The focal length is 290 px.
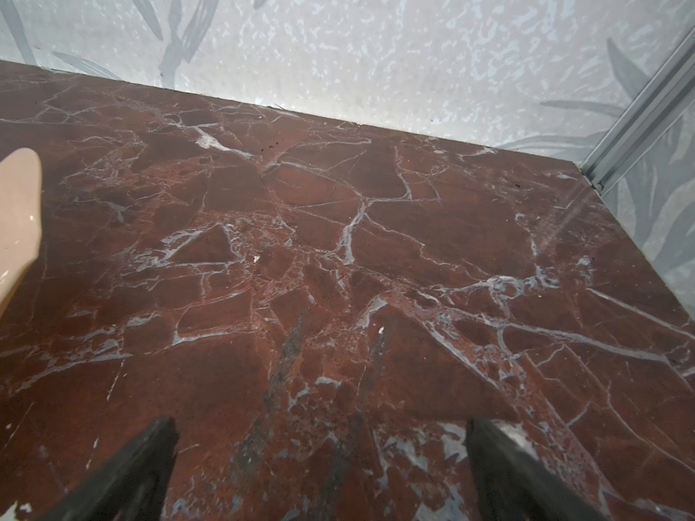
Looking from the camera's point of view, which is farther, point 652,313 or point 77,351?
point 652,313

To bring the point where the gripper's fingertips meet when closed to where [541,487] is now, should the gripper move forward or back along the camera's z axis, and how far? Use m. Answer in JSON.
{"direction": "back", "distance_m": 0.025}

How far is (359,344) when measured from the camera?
18.8 centimetres

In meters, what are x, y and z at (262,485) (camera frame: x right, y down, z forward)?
(-0.040, 0.098, 0.133)

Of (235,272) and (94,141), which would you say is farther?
(94,141)

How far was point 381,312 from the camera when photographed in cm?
20.6

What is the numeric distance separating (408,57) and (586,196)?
0.824ft

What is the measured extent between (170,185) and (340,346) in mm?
202

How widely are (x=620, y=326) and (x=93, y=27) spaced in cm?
63.6

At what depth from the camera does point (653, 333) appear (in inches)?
9.51

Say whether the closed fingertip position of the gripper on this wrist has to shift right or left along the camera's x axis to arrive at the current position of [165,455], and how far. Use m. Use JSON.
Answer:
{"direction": "left", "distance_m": 0.043}

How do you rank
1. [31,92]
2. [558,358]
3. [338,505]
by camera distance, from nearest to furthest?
[338,505] → [558,358] → [31,92]

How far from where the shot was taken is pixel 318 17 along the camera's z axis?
344 mm

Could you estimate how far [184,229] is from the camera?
21.9 cm

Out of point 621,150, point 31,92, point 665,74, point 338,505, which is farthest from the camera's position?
point 621,150

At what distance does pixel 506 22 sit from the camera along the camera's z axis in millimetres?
347

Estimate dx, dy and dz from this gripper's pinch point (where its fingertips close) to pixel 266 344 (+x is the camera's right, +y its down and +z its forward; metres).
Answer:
(-0.039, -0.003, 0.082)

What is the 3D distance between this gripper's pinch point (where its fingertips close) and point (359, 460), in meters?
0.071

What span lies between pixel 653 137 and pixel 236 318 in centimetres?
50.6

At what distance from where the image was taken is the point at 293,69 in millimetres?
379

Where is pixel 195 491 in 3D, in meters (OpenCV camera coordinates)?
(-0.069, 0.098, 0.126)

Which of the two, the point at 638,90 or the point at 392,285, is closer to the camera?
the point at 392,285

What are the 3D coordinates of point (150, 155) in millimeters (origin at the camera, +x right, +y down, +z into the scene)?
(-194, -97, 270)

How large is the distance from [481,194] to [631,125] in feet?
0.762

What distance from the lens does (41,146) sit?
0.822 feet

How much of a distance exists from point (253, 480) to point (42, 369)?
126 millimetres

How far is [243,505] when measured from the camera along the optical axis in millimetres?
127
